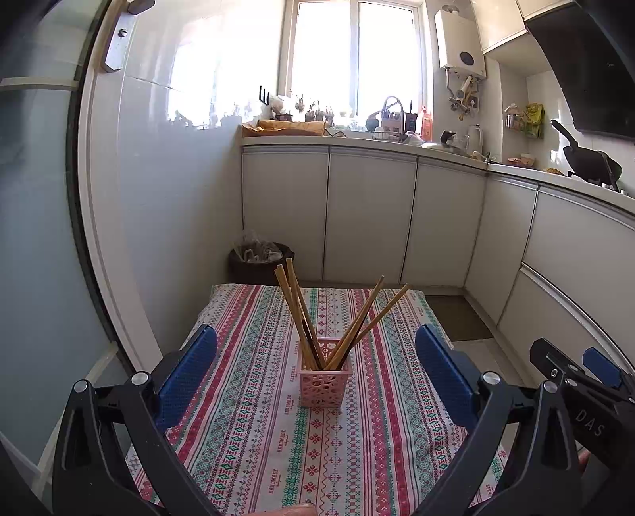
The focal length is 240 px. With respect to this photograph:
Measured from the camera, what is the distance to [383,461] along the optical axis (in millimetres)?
258

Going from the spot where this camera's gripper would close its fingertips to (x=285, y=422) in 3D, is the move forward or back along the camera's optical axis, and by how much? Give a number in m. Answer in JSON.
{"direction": "forward", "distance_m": 0.196}

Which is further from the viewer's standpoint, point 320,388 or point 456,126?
point 456,126

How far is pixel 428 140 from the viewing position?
143.9 centimetres

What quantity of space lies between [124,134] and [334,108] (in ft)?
4.84

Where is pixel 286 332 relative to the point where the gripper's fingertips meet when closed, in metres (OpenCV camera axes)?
(-0.069, 0.128, 0.401)

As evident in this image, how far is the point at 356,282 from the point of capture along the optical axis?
1.25 metres

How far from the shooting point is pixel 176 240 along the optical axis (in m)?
0.61

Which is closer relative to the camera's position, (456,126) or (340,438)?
(340,438)

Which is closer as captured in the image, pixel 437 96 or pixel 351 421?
pixel 351 421

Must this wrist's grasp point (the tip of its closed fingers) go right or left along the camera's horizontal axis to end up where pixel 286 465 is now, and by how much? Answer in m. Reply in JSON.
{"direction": "left", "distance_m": 0.043}

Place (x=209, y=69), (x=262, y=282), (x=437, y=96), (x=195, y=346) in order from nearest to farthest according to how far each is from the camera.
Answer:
(x=195, y=346)
(x=209, y=69)
(x=262, y=282)
(x=437, y=96)

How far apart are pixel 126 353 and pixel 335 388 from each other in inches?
13.00

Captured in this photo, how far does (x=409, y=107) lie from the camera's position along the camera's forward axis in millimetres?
1406

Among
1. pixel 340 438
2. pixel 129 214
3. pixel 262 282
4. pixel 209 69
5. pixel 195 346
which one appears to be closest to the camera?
pixel 195 346

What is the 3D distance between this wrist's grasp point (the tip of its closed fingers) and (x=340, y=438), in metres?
0.29

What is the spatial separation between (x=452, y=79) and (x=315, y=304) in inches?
69.84

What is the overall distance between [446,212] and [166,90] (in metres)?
1.22

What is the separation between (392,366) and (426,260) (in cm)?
86.9

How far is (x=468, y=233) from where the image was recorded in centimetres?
110.4

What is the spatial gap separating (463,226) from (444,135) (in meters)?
0.50

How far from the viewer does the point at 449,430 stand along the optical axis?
0.29 metres

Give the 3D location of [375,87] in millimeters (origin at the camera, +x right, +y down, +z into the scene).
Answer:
(420, -1257, 1423)

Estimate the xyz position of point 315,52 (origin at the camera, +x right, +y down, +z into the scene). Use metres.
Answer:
(-0.015, -1.546, 1.340)

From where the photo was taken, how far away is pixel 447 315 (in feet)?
3.65

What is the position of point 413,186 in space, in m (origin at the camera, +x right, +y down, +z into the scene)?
(0.446, -0.341, 1.039)

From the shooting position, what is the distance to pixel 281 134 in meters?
0.98
